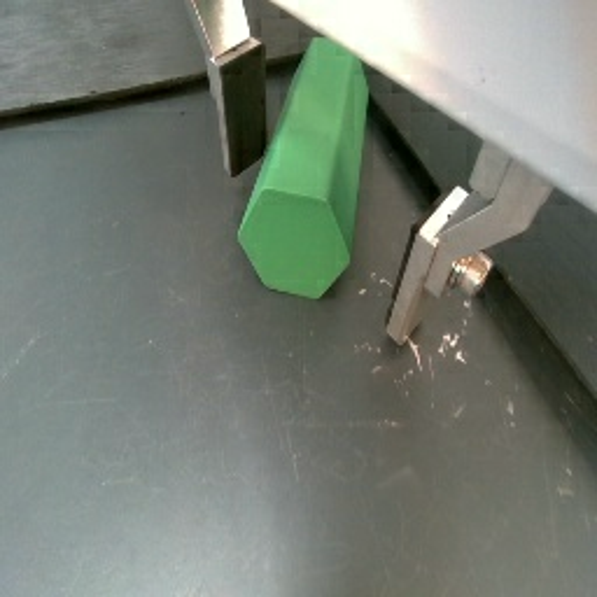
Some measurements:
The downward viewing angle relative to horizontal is 48°.
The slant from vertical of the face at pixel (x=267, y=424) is 90°.
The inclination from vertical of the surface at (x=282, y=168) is 89°.
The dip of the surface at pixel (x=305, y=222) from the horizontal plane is 87°.
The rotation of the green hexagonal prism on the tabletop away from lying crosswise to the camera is 73°.
